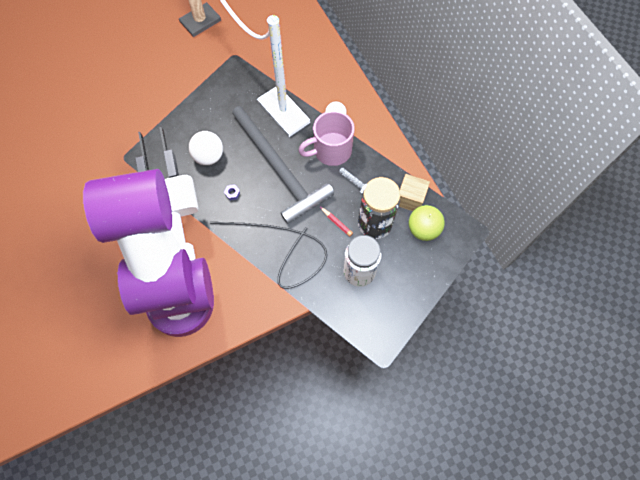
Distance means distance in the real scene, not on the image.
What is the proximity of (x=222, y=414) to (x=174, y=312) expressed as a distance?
738 millimetres

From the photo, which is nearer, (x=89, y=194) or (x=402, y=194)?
(x=89, y=194)

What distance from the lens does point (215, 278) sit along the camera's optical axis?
1.022 m

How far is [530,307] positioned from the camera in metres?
1.646

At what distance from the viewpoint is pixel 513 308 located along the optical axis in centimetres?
164.5

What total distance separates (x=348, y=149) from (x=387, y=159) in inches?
3.62

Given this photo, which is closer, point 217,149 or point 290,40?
point 217,149

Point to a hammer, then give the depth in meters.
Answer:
[283, 172], 1.074 meters

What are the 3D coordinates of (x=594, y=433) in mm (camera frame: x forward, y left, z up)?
(1515, -770, -542)

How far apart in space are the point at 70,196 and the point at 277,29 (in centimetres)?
53.4

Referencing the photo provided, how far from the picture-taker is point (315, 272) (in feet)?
3.346

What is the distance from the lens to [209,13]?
48.58 inches

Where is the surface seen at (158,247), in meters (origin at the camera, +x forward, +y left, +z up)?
(0.794, 0.237, -0.011)

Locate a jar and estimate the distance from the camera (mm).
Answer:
[378, 207], 922 mm

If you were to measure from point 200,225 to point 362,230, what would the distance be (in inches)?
12.49

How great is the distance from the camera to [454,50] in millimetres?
1403

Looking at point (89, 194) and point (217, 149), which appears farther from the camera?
point (217, 149)

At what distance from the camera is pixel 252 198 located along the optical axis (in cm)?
108.1

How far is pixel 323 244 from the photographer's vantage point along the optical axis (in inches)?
41.04
